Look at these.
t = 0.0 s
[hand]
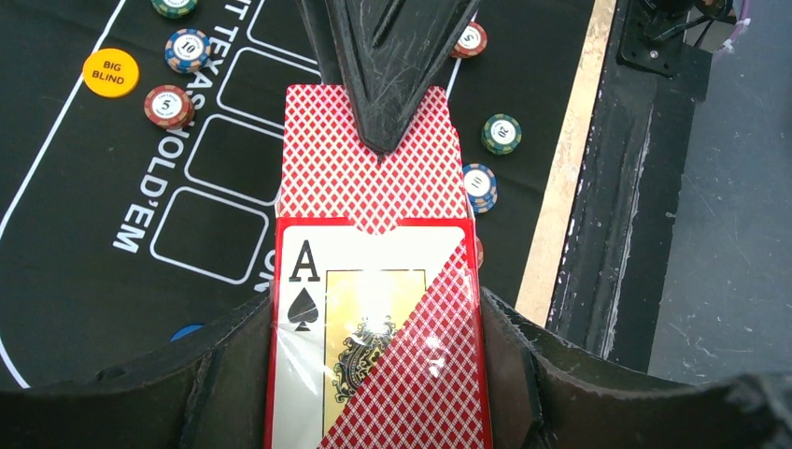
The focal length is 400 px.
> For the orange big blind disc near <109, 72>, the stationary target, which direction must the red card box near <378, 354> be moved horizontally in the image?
left
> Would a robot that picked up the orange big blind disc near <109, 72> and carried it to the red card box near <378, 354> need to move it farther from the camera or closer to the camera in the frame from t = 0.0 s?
closer
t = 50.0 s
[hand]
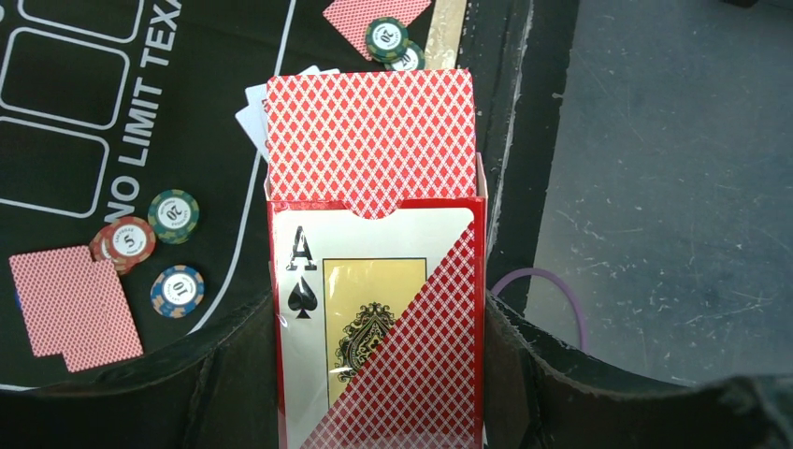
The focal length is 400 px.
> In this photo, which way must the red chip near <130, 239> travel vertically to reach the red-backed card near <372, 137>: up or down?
up
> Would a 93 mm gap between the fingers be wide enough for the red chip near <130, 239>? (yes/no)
yes
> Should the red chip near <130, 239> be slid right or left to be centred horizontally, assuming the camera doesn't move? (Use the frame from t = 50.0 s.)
right
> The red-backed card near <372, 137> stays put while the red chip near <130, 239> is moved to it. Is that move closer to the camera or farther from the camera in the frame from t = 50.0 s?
closer
